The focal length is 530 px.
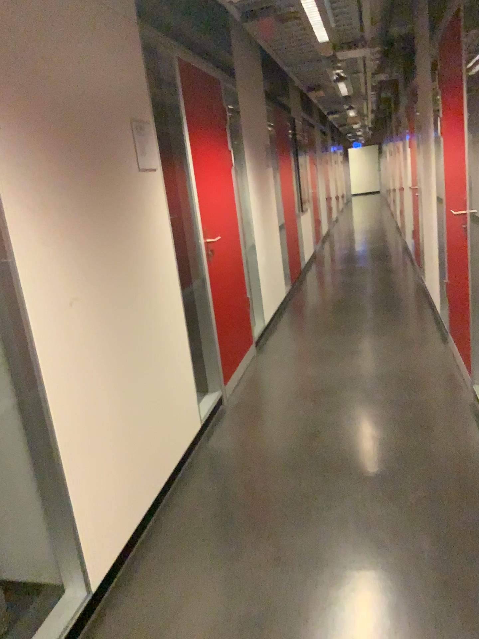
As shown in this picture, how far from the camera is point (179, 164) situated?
3.13 m

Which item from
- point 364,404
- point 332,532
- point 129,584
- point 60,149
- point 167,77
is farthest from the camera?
point 364,404

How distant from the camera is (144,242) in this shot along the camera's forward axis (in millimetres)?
2447

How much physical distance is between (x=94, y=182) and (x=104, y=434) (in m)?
0.95

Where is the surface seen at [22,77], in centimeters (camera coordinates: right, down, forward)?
(-66, -72, 163)

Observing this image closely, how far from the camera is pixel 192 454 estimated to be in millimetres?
2857

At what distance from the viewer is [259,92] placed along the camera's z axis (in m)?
4.98

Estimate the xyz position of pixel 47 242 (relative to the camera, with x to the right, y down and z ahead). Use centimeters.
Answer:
(-61, -23, 171)

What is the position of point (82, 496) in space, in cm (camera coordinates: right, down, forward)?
(-53, 62, 181)

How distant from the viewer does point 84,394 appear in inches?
73.7

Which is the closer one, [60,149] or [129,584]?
[60,149]

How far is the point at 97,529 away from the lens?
6.24 feet

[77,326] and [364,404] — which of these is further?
[364,404]

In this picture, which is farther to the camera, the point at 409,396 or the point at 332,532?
the point at 409,396

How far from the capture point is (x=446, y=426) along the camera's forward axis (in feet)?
9.23

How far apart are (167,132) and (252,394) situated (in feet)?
5.71

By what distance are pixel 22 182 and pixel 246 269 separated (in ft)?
9.46

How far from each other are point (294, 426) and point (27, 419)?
5.51 ft

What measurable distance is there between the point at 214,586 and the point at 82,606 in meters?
0.45

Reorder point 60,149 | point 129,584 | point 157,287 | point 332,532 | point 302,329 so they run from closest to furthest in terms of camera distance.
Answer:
point 60,149, point 129,584, point 332,532, point 157,287, point 302,329

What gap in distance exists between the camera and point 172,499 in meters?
2.48

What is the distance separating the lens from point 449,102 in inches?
120

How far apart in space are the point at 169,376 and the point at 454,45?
226cm
